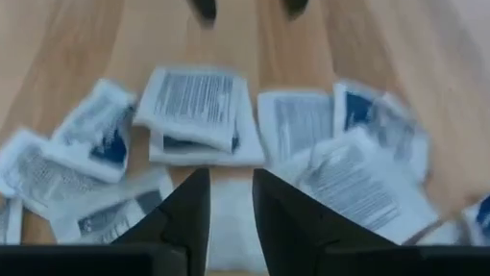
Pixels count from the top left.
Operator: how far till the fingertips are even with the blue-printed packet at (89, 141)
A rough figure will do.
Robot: about 4cm
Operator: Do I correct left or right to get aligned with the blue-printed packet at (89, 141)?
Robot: left
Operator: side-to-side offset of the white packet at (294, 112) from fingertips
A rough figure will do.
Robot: 4cm to the right
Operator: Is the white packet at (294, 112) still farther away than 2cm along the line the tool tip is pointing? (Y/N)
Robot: Y
